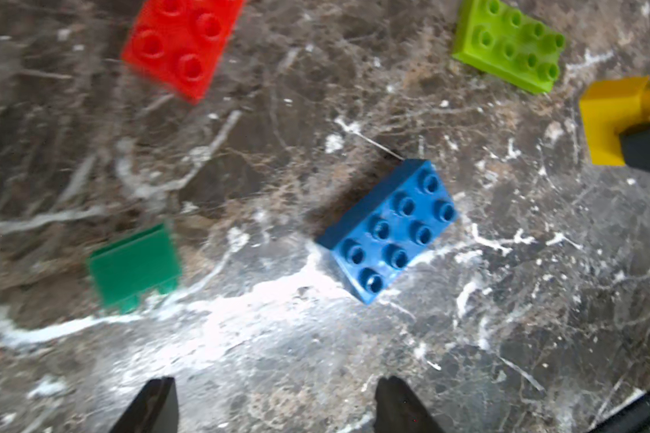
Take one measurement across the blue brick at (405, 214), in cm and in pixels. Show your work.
Physical size ≈ 6.2 cm
Edges: (343, 271), (442, 182)
Size in the image = √((442 − 343)² + (271 − 182)²) = 133 px
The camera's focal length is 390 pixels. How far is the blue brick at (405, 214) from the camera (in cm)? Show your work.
Depth = focal length × physical size / size in the image = 390 × 6.2 / 133 = 18.2 cm
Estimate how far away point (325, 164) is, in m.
0.187
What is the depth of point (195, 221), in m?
0.170
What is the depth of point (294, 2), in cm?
17.8
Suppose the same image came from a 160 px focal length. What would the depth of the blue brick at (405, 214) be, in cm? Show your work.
Depth = focal length × physical size / size in the image = 160 × 6.2 / 133 = 7.5 cm
